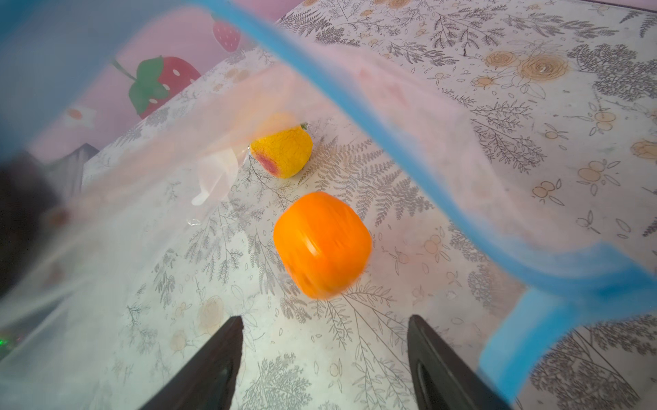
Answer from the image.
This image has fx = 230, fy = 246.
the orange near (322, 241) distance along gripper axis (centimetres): 4
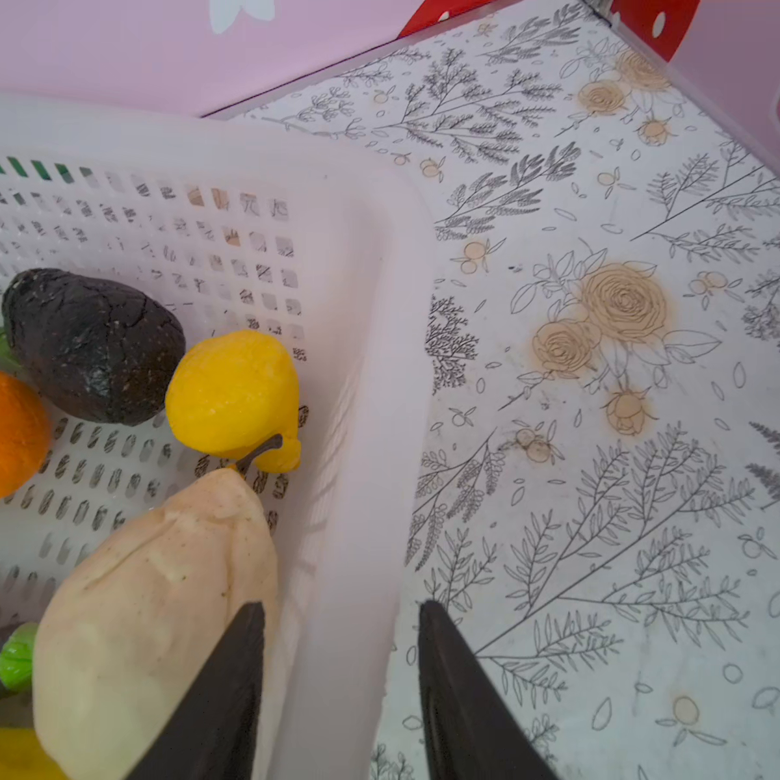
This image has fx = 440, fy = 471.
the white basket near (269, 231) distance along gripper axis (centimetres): 9
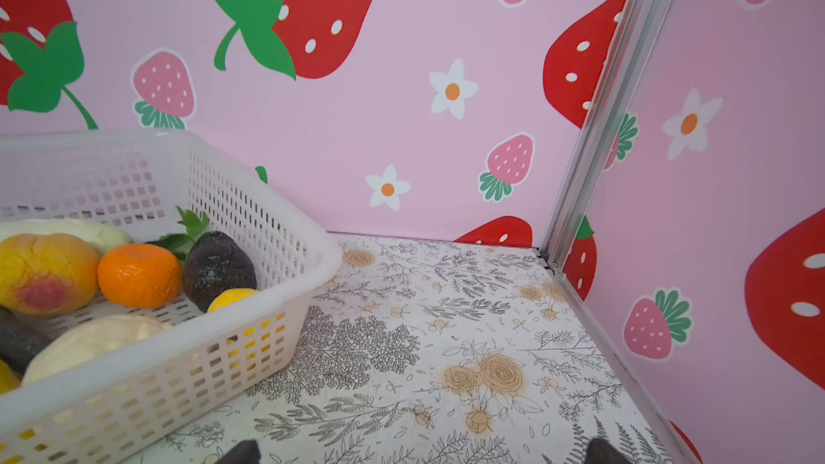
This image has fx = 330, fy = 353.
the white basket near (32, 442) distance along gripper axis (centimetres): 4
